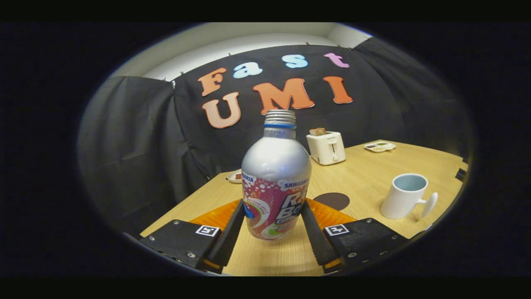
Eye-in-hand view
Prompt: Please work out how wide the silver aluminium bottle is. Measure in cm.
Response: approx. 5.8cm

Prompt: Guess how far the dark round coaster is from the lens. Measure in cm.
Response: approx. 28.8cm

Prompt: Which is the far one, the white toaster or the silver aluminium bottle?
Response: the white toaster

